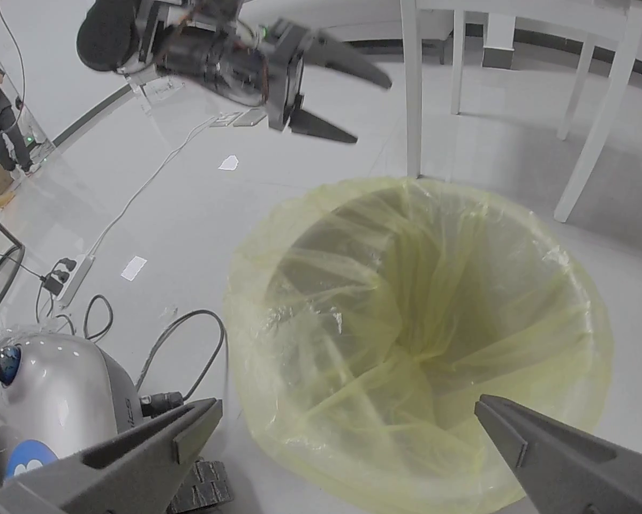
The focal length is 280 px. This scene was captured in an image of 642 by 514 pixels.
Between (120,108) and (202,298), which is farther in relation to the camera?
(120,108)

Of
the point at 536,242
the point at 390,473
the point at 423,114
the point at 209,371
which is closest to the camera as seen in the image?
the point at 390,473

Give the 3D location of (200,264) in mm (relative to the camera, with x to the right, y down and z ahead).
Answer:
(-263, 15, 583)

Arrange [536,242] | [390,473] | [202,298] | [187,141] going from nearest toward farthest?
1. [390,473]
2. [536,242]
3. [202,298]
4. [187,141]

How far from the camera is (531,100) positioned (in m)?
0.750

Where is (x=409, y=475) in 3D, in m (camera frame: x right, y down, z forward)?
(0.042, 0.109, 0.111)

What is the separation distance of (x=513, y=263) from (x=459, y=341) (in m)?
0.128

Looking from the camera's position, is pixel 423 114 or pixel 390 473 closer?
pixel 390 473

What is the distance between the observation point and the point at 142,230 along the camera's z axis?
72.7cm

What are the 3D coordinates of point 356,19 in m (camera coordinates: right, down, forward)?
(0.143, -1.105, 1.045)

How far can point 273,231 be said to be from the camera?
238 mm

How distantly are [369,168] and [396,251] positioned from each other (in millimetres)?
481

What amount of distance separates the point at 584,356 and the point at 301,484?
35.2 cm

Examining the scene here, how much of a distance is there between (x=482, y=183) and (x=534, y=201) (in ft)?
0.399

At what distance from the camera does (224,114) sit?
1.150 m

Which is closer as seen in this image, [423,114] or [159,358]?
[159,358]

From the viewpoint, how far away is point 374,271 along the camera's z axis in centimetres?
21.4

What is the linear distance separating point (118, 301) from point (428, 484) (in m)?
0.711

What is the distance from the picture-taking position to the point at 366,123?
808 mm

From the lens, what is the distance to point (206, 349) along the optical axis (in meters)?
0.450

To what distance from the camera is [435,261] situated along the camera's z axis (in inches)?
9.70

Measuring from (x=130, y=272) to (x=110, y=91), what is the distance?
3.572 m

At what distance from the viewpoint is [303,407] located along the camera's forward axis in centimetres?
14.0
